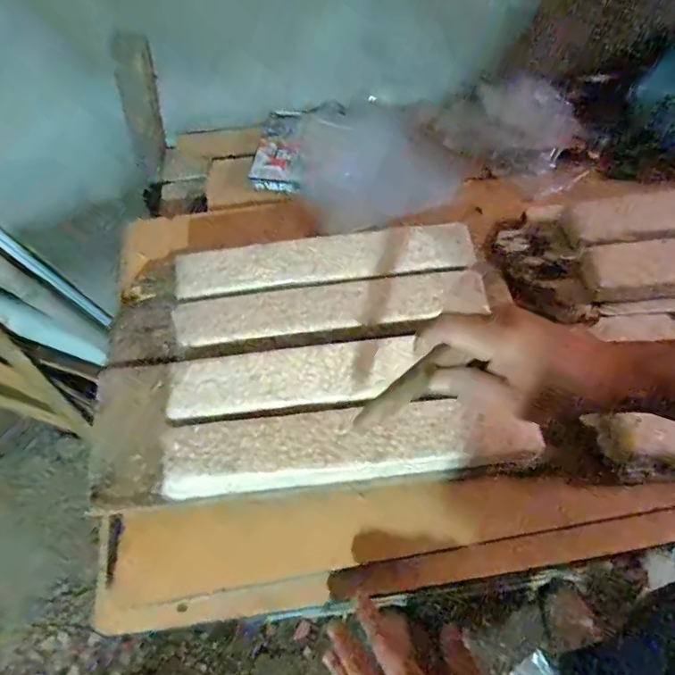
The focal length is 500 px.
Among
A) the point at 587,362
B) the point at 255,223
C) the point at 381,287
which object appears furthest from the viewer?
the point at 255,223

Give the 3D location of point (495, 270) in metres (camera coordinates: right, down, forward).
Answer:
(0.208, -0.088, 0.659)

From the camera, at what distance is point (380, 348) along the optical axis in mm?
549

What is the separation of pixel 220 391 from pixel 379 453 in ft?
0.584

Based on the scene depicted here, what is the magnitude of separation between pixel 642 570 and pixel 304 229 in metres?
0.560

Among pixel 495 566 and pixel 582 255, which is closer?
pixel 495 566

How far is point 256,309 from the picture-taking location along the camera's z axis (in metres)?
0.596

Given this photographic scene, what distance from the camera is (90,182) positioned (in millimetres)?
984

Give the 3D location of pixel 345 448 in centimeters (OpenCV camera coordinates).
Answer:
(0.8, 10.9, 49.1)

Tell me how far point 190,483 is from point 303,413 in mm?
127

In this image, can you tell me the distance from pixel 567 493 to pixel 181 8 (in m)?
0.869

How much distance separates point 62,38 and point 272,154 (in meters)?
0.387

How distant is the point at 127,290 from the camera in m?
0.672

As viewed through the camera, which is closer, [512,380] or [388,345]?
[512,380]

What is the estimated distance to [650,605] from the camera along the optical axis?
0.392 meters

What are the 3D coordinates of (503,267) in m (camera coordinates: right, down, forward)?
(0.219, -0.093, 0.663)

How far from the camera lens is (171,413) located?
0.518 meters

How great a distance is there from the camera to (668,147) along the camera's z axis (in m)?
0.753

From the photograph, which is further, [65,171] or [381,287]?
[65,171]

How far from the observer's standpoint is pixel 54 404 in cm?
127.7

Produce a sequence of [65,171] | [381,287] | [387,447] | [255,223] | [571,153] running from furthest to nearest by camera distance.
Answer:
1. [65,171]
2. [571,153]
3. [255,223]
4. [381,287]
5. [387,447]

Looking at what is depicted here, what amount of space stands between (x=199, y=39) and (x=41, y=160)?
1.252 feet

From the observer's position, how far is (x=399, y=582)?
486mm
